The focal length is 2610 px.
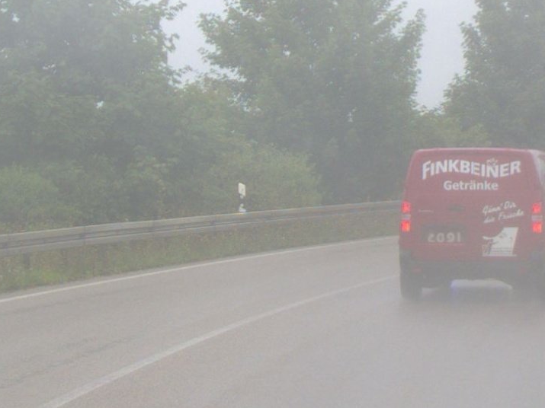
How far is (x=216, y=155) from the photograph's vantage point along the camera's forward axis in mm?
50158

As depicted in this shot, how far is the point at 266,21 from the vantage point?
69504 millimetres

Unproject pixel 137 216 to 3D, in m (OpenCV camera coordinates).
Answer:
(-2.50, 0.24, 48.50)

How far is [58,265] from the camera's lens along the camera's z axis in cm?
3647

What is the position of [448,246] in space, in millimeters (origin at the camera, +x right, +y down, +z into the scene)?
(2128, 511, 31589)

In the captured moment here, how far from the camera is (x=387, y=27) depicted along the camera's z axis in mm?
66806

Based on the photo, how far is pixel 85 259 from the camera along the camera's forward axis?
39.2 meters

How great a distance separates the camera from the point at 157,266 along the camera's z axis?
41239mm

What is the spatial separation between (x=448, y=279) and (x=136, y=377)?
12560mm

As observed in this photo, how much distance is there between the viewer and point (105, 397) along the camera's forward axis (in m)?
18.3

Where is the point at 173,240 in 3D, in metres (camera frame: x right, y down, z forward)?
(-1.70, 0.63, 44.94)

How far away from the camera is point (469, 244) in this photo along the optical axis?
3151 cm

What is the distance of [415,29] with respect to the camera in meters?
69.0
